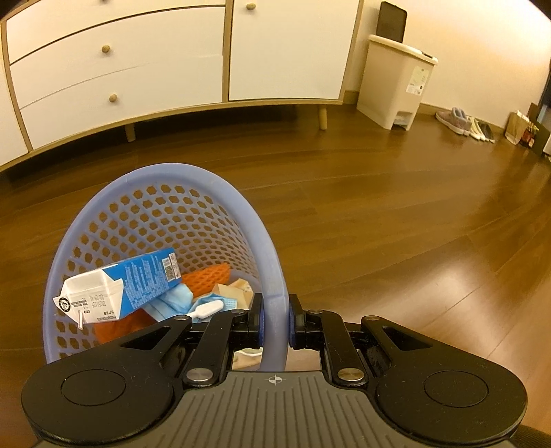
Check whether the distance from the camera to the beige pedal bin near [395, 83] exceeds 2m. No
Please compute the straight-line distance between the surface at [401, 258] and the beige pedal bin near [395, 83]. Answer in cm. ~77.9cm
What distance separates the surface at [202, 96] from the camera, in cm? Approximately 59.4cm.
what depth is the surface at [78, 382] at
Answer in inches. Close to 1.6in.
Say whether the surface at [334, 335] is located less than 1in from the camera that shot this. No
